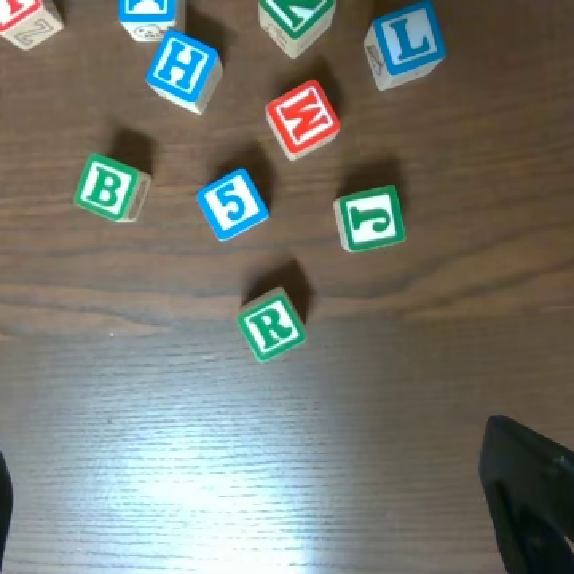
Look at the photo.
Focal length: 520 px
### If the blue block at 230,201 is handed over to where the green-lettered cube at 114,185 sits, which way does it travel in the image, left or right? Format: JSON
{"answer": "left"}

### The green-lettered cube at 114,185 gets reached by a sideways scan starting at the image centre if the scan goes which way, right or left? Format: JSON
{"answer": "left"}

